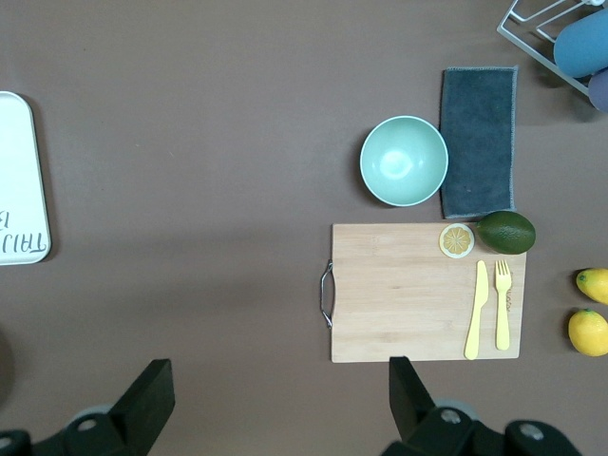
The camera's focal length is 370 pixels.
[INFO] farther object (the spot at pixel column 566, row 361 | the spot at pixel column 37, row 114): The spot at pixel column 566, row 361
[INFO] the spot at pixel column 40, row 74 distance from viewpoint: 556 mm
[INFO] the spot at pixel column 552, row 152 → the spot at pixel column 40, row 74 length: 823 mm
